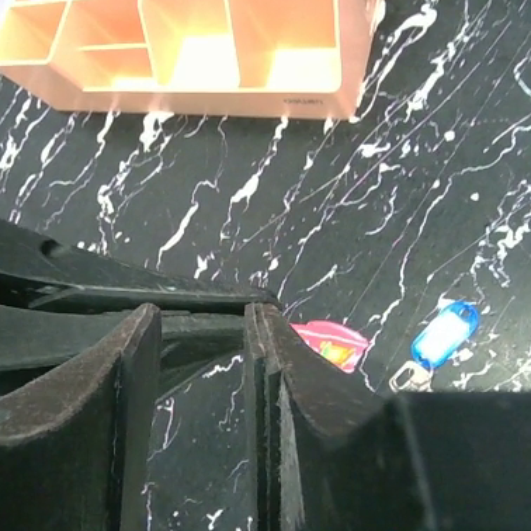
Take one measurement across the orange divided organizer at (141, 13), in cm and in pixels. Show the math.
True size ~ 33.7 cm
Edges: (6, 13), (381, 13)
Size in the image = 381 - 6 = 375 px
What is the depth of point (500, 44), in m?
0.383
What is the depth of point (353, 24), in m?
0.390
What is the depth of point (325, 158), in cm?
42.1
